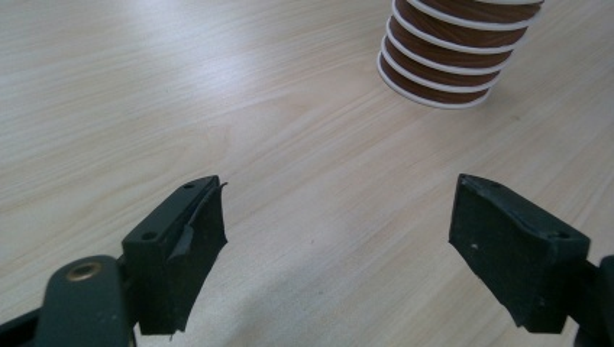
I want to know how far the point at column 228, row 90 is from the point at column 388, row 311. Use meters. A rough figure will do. 0.17 meters
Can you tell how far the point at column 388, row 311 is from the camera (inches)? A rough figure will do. 5 inches
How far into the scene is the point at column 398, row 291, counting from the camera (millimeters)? 141 millimeters
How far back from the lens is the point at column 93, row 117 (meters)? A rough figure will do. 0.19 meters
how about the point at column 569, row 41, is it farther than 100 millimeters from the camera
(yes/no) yes
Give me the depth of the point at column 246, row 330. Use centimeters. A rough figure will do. 13 centimeters
